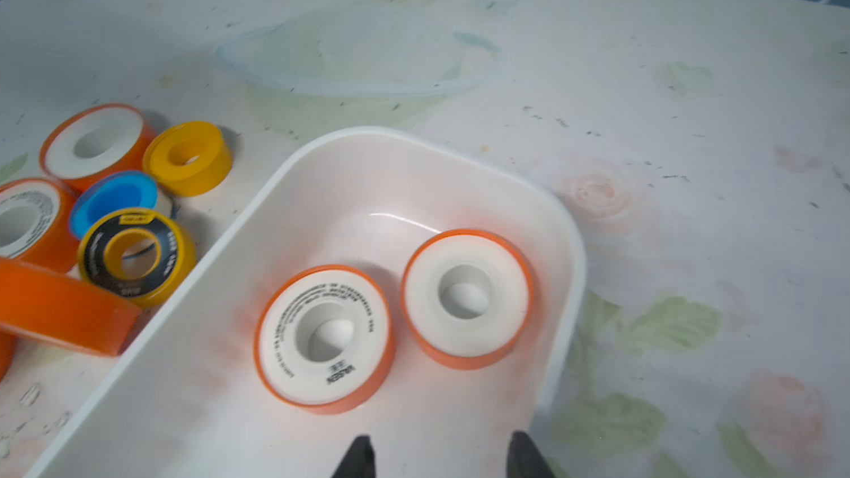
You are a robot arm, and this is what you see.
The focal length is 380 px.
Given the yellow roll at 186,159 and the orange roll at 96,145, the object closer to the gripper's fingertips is the yellow roll.
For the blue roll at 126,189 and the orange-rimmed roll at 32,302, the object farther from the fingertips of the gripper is the blue roll.
